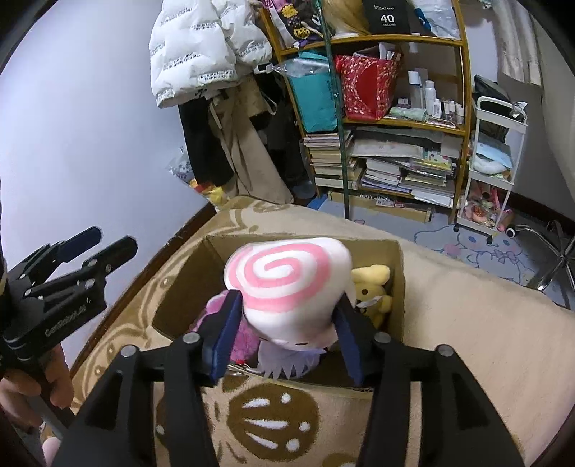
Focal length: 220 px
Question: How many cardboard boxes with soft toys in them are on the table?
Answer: There is one.

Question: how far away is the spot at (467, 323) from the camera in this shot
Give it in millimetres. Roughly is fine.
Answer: Roughly 207 millimetres

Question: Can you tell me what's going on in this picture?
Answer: A gripper with black jaws holds a pink and white soft object above an open cardboard box of plush toys, with cluttered shelves in the background.

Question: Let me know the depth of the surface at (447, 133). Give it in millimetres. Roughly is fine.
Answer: Roughly 593 millimetres

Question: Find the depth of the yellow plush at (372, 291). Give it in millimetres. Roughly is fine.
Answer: Roughly 218 millimetres

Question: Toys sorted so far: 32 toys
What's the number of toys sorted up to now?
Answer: 32 toys

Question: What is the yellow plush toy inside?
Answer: The yellow plush toy is in the open cardboard box.

